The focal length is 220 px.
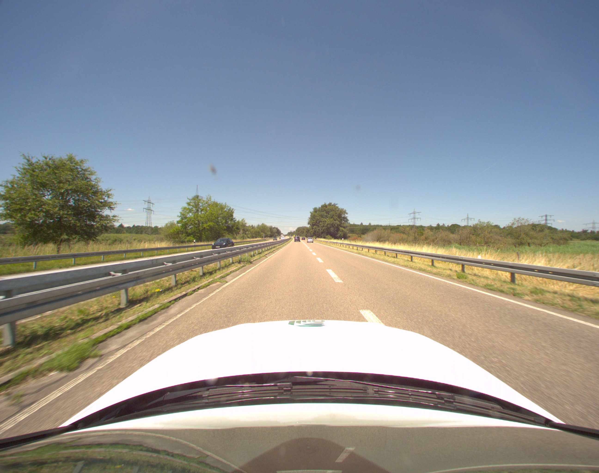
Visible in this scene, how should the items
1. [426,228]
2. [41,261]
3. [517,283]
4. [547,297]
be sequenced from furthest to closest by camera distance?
[426,228] → [41,261] → [517,283] → [547,297]

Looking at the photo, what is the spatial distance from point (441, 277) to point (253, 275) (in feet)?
23.2

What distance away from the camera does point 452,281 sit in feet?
24.3

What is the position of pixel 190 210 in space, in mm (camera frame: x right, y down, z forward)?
(-27626, -5918, 54833)

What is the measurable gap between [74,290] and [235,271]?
667 centimetres

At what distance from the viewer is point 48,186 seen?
66.3ft

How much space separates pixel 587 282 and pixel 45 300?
1003 cm

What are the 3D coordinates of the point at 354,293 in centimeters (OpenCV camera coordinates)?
(135, 154, 600)

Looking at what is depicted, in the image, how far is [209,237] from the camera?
6344 centimetres

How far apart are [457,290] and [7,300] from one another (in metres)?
8.66

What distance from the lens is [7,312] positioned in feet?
9.43

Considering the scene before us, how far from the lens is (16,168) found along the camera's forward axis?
820 inches

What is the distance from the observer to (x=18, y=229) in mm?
22371

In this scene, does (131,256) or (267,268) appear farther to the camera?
(131,256)

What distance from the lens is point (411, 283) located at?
23.4 ft

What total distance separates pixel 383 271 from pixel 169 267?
808 cm

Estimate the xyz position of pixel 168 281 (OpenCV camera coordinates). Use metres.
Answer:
(-4.69, 1.60, 7.78)

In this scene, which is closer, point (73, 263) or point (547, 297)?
point (547, 297)

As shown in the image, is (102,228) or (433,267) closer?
(433,267)

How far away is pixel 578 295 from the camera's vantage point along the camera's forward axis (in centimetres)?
518

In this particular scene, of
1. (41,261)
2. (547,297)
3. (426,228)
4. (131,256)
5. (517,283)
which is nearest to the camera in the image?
(547,297)

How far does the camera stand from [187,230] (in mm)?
52126

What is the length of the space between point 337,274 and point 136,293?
666cm
